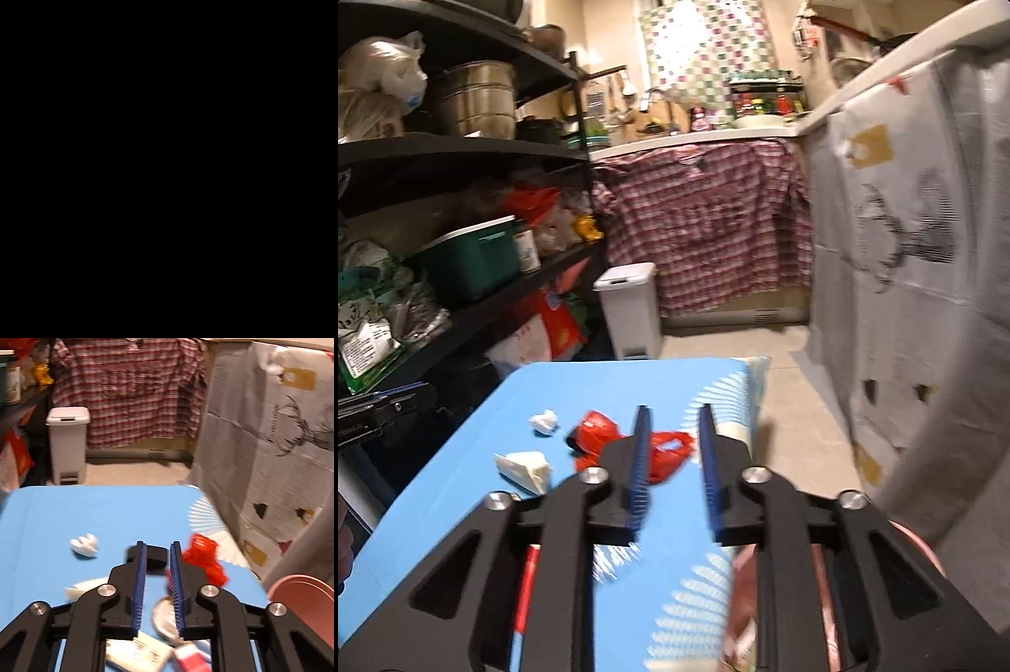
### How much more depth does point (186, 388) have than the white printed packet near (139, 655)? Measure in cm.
87.9

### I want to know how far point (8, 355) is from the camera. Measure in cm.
35.8

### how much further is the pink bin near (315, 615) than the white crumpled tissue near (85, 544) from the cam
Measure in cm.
8.2

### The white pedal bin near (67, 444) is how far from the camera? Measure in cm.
89.8

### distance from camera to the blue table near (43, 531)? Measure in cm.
35.8

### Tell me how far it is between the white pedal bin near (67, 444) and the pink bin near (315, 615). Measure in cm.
108.8

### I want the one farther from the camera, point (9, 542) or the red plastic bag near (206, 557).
point (9, 542)

